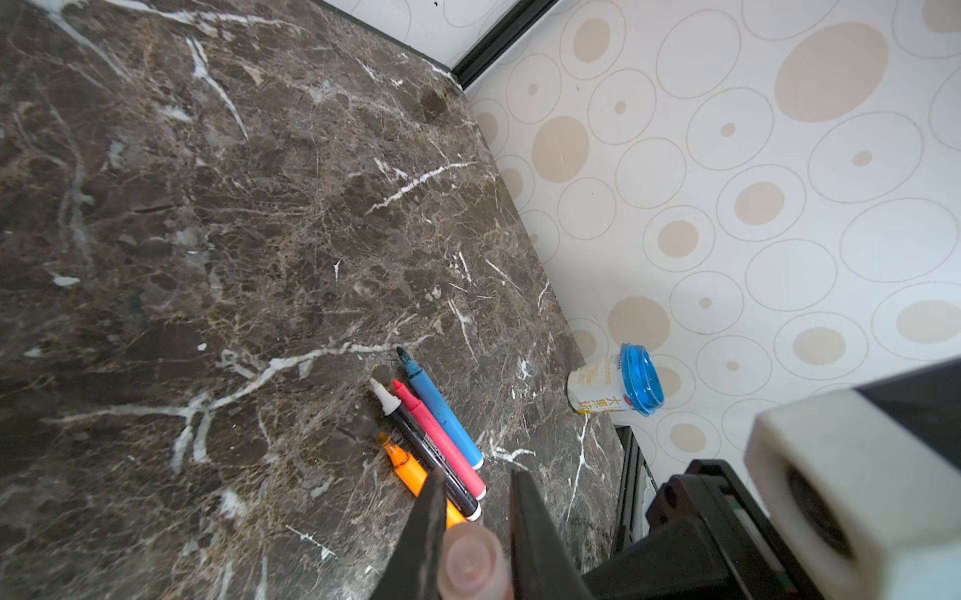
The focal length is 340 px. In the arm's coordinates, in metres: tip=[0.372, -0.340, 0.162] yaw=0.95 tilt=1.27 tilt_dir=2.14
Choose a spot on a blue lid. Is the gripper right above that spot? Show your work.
Blue lid: pixel (642, 381)
Where the gripper would land: (258, 522)
Gap right in the image ≈ 0.376 m
Gap up in the image ≈ 0.160 m
Image right, in the arm's axes = (cos(yaw), sin(yaw)) = (cos(0.95), sin(0.95)) = (0.582, 0.813)
Image up, in the arm's axes = (-sin(yaw), cos(yaw)) = (-0.813, 0.582)
Move = gap right · image right + gap up · image up = 0.376 · (0.582, 0.813) + 0.160 · (-0.813, 0.582) = (0.089, 0.399) m
Goal = tip + move = (0.372, -0.340) + (0.089, 0.399) = (0.461, 0.059) m
Distance to move = √(0.089² + 0.399²) = 0.409 m
Lined up (within 0.02 m)? 0.409 ≥ 0.02, so no
